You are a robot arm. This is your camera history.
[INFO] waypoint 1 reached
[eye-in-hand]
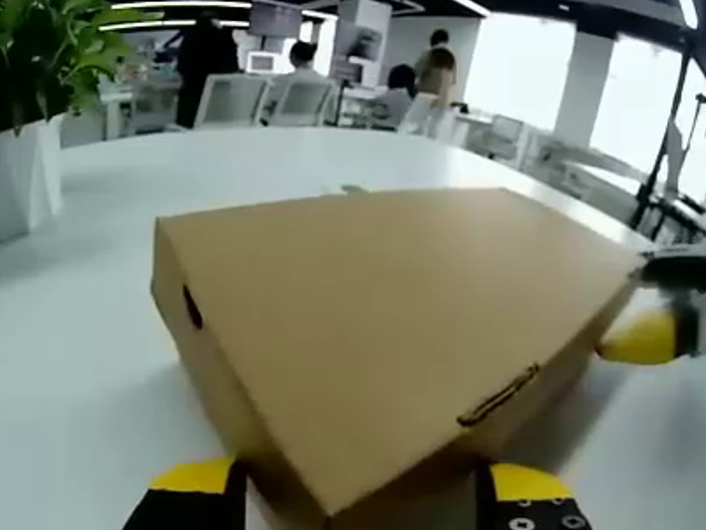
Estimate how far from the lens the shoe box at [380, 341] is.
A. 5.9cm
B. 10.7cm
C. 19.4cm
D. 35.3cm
B
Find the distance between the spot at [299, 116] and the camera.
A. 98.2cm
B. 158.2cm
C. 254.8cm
C
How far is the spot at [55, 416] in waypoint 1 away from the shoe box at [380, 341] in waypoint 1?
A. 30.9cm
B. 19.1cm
B
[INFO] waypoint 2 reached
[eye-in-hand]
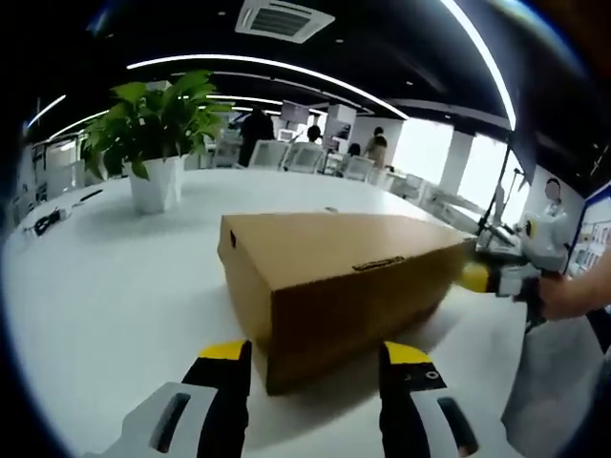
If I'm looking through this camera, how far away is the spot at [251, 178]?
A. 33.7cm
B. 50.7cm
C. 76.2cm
C
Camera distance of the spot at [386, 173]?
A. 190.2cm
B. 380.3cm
B
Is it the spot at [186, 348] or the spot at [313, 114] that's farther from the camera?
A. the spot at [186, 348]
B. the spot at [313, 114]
B
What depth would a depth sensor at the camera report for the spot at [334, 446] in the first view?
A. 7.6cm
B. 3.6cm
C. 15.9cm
A
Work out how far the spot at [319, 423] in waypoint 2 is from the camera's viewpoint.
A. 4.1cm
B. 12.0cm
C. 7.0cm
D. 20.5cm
B
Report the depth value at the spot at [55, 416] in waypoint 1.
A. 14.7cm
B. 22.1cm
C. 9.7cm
A
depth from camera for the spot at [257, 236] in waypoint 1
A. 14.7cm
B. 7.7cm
A
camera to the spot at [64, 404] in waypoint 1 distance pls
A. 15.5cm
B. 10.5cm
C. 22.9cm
A
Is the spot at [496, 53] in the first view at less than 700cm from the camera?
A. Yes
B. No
A
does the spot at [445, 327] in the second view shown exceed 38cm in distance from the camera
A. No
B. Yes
A
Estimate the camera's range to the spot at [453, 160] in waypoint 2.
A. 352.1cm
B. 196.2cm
A
